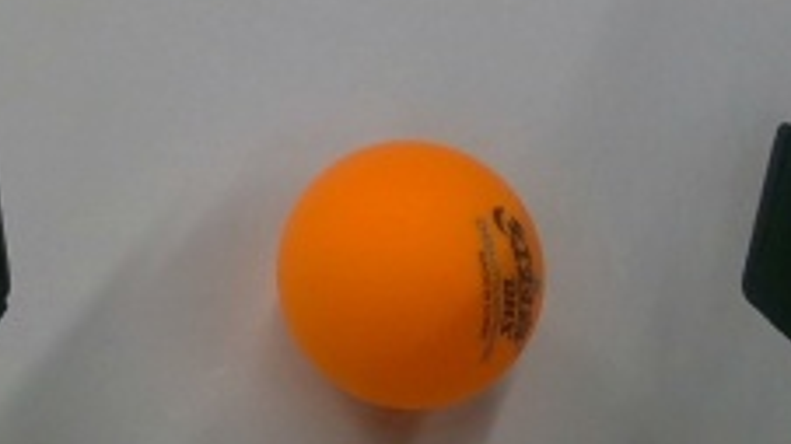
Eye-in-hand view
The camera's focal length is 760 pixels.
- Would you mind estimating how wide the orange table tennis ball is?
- Approximately 0.036 m.
